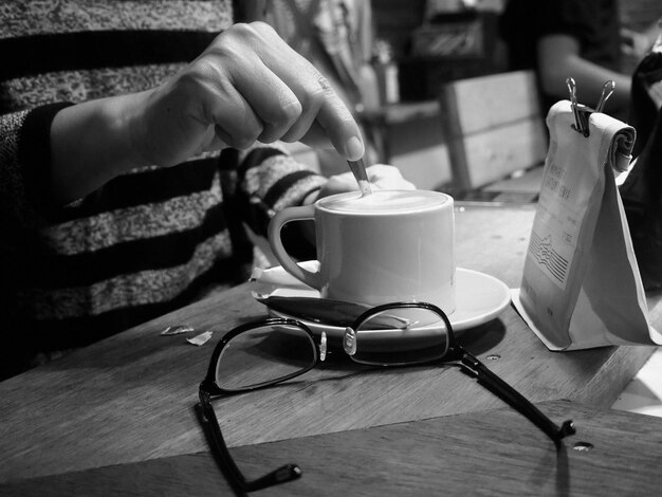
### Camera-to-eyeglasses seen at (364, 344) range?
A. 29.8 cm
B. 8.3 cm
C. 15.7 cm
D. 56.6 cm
D

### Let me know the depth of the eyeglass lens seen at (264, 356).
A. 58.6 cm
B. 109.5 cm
A

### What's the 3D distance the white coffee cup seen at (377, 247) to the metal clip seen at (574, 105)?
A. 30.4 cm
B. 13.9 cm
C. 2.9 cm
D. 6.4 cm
B

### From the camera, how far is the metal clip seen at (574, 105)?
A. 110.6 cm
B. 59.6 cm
B

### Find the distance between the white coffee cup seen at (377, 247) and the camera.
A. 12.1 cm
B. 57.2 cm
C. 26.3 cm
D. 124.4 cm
B

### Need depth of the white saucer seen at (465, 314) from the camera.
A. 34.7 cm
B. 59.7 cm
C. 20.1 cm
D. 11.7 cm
B

